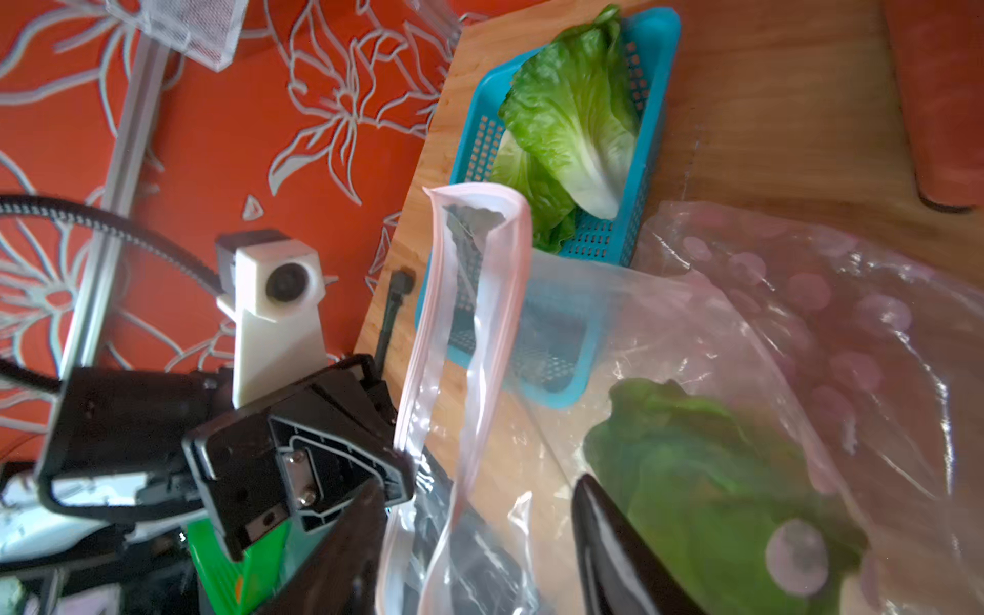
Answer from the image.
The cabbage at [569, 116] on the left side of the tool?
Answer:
no
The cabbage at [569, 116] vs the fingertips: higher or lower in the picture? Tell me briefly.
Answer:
In the picture, the cabbage at [569, 116] appears higher than the fingertips.
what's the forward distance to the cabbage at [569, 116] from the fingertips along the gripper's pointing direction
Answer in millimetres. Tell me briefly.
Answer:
Roughly 309 mm.
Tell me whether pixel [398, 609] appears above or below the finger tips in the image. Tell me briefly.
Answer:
Pixel [398, 609] appears below the finger tips in the image.
